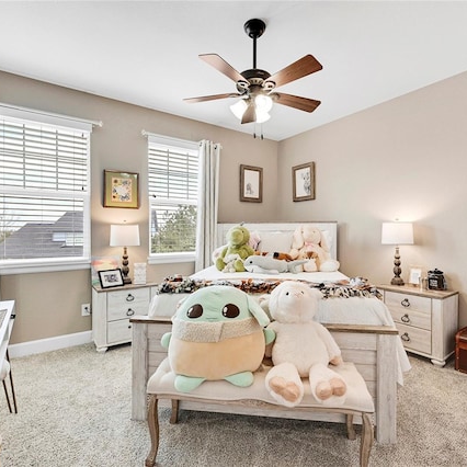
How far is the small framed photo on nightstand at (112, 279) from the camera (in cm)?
306.2
